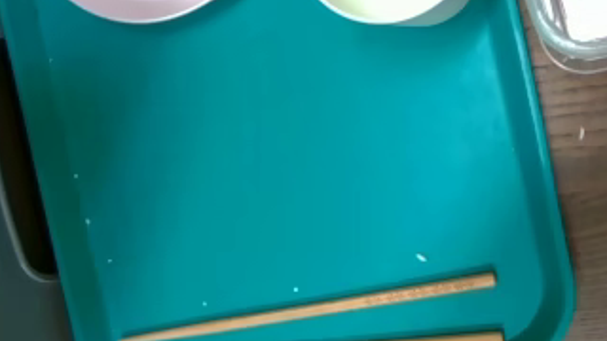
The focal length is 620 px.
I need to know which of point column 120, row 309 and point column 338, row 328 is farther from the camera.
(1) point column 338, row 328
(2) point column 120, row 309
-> (2) point column 120, row 309
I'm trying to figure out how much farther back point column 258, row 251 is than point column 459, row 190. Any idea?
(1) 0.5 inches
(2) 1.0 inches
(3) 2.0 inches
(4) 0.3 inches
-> (3) 2.0 inches
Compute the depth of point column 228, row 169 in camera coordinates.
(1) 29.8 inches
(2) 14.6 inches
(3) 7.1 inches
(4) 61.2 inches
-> (2) 14.6 inches
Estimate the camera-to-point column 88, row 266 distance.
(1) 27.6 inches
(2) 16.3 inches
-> (2) 16.3 inches
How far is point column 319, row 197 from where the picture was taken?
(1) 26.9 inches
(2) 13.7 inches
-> (2) 13.7 inches
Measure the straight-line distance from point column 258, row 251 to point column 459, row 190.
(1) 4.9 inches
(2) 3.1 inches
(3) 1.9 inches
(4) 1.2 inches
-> (1) 4.9 inches
